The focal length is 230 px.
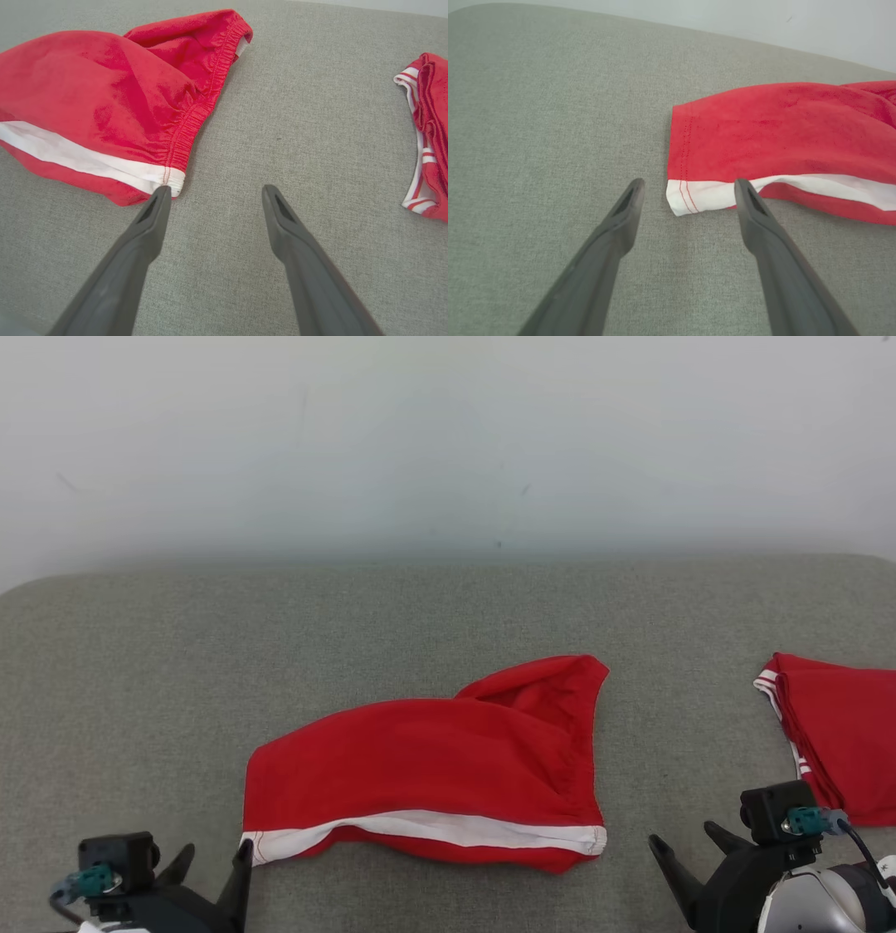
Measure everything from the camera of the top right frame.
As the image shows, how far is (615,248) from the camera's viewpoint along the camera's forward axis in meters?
0.08

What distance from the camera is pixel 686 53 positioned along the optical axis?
0.980 ft

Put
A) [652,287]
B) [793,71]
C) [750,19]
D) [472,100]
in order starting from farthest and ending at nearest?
[750,19]
[793,71]
[472,100]
[652,287]

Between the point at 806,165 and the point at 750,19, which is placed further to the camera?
the point at 750,19

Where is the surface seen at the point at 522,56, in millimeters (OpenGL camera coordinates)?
(-168, 127, -258)

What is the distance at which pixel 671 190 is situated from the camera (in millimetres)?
170

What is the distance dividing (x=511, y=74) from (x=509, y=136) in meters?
0.09

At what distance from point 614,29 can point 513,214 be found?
10.77 inches

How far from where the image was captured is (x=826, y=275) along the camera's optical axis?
0.18 meters

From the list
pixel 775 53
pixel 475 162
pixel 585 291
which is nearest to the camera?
pixel 585 291

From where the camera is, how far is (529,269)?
6.20 inches

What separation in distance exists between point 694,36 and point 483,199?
1.077ft

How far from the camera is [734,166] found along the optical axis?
0.18 metres

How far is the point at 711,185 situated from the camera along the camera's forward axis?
17.4cm

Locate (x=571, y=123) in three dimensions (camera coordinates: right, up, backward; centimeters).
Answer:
(-9.1, 4.1, -21.1)

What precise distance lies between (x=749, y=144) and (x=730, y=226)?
71 millimetres

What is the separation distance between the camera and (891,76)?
0.40 m

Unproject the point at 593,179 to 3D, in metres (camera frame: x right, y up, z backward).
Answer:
(-0.063, -0.009, -0.186)

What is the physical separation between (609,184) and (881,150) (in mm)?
234

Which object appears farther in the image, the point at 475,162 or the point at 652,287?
the point at 475,162

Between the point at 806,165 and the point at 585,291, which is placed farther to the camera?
the point at 806,165

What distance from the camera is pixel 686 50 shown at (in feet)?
1.00

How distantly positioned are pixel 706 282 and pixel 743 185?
10.4 cm
